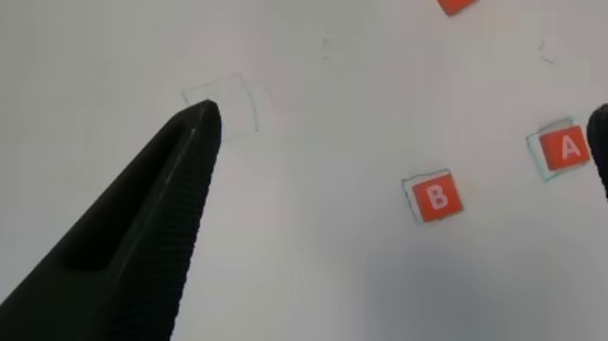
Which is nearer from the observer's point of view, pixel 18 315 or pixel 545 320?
pixel 18 315

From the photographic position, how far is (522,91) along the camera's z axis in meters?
0.388

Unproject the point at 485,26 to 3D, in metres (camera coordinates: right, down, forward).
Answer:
(0.155, -0.123, 0.395)

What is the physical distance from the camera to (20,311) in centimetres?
8.0

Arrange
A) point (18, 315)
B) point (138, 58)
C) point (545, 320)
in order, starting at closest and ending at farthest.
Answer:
point (18, 315)
point (545, 320)
point (138, 58)

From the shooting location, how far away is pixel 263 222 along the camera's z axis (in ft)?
1.283

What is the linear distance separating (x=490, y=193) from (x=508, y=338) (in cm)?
11.2

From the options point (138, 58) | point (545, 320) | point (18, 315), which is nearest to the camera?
point (18, 315)

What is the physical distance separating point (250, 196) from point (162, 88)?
113 mm

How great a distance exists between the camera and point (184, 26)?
412 mm

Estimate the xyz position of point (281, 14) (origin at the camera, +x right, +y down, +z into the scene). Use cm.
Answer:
(-1.8, -13.1, 40.7)

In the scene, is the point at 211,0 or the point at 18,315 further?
the point at 211,0

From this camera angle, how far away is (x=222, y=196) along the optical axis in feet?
1.297

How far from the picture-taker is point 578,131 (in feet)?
1.203

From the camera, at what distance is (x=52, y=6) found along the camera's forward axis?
0.421 meters

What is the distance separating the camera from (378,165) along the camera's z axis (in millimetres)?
390

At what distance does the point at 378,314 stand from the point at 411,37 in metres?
0.225

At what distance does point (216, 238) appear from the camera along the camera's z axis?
392 mm

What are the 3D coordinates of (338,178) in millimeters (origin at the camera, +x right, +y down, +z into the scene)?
(29, 6, 391)

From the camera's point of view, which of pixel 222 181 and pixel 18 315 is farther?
pixel 222 181

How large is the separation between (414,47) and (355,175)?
11.8 centimetres

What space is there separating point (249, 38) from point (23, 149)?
197mm

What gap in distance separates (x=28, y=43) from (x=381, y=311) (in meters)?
0.356
